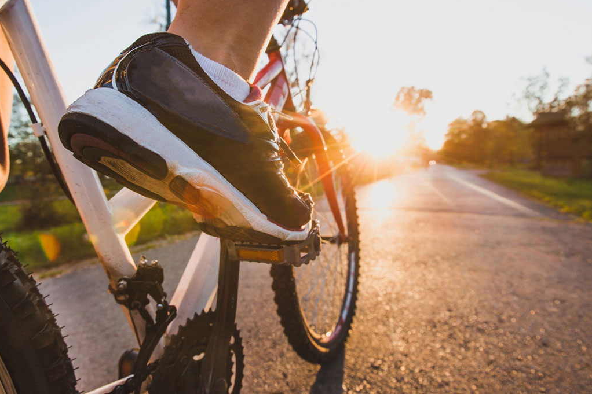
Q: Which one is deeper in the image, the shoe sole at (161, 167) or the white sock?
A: The white sock.
